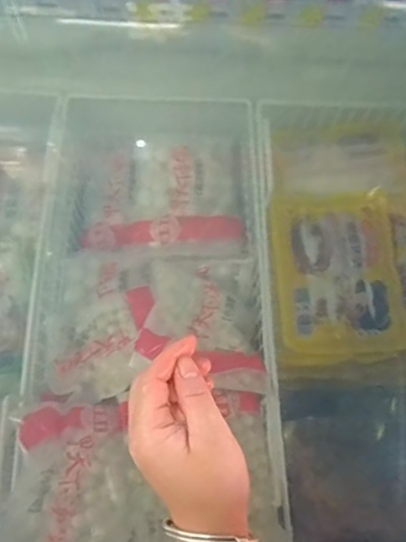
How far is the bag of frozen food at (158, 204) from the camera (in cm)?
75.3
